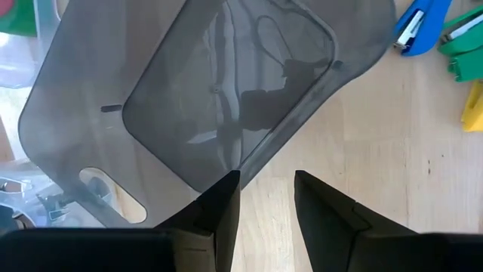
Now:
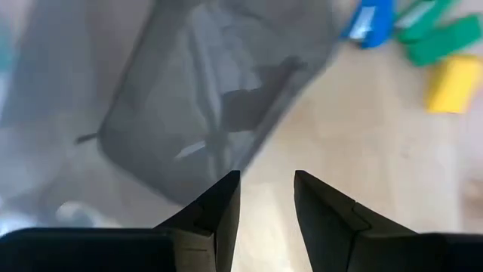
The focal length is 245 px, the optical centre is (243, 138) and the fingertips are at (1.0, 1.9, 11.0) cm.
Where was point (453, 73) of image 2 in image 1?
out of view
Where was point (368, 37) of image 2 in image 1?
[409, 43]
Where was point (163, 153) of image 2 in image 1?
[177, 136]
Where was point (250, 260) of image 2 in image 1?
[257, 258]
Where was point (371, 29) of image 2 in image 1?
[413, 35]
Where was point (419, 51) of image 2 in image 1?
[462, 65]
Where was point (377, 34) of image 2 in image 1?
[422, 41]
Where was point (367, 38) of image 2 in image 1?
[408, 45]
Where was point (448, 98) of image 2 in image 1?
out of view
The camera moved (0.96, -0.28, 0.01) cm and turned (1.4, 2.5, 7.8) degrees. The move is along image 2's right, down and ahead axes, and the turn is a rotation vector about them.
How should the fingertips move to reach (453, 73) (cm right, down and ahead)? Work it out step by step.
Match in image 1: out of view, so can't triangulate
Estimated depth ~ 15.5 cm
Right of the camera = (x - centre x) * depth / focal length = (453 - 243) * 15.5 / 245 = 13.3 cm
Down from the camera = (y - centre y) * depth / focal length = (73 - 138) * 15.5 / 245 = -4.1 cm
Offset = (right, down, depth) - fingertips = (13.3, -4.1, 15.5) - (1.0, 1.9, 11.0) = (12.3, -6.0, 4.5) cm
If I closed now, would that point be between the fingertips? no
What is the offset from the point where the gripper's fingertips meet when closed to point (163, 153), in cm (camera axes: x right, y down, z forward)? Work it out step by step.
Match in image 1: (177, 136)
Lens distortion: small
Without the rotation = (177, 136) rotated by (-1.4, -2.5, -7.8) degrees = (166, 152)
Parallax in x = 166 - 163 = 3 px, too small to triangulate
Estimated depth ~ 22.0 cm
Right of the camera = (x - centre x) * depth / focal length = (163 - 243) * 22.0 / 245 = -7.2 cm
Down from the camera = (y - centre y) * depth / focal length = (153 - 138) * 22.0 / 245 = 1.3 cm
Offset = (right, down, depth) - fingertips = (-7.2, 1.3, 22.0) - (1.0, 1.9, 11.0) = (-8.2, -0.6, 11.0) cm
If I closed now, would that point be between the fingertips? no
